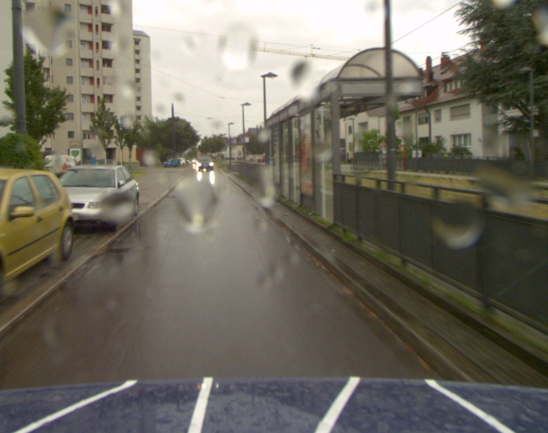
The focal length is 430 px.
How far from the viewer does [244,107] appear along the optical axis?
86.3 ft

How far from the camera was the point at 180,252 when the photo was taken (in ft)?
25.3

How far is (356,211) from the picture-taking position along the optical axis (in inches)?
253

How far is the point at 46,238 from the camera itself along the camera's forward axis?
5480 mm

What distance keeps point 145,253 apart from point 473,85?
28.0 m

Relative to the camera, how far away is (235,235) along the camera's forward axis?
921 cm

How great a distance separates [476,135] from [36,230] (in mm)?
43249

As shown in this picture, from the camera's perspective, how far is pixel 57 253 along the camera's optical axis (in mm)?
6066

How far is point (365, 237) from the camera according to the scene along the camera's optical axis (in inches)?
246

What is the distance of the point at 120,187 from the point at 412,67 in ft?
21.3

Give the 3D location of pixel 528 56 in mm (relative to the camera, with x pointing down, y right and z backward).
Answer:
(-9117, 13914, -26012)

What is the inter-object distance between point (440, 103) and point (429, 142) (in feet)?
16.7

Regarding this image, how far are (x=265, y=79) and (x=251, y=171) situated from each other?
247 inches

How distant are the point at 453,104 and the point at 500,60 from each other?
62.5ft

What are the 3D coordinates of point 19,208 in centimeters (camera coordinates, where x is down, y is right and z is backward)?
(-9, -348, -542)

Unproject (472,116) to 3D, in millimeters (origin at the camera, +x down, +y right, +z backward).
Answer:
(-9510, 17776, -42887)

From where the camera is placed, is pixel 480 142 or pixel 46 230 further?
pixel 480 142

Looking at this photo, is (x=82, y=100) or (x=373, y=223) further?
(x=82, y=100)

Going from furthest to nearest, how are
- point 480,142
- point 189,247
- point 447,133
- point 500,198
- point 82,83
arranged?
point 82,83 → point 447,133 → point 480,142 → point 500,198 → point 189,247

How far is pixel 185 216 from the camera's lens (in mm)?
11997

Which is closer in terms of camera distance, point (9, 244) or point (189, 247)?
point (9, 244)

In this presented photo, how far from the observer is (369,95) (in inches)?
294

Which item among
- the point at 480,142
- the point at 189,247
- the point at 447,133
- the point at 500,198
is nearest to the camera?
the point at 189,247
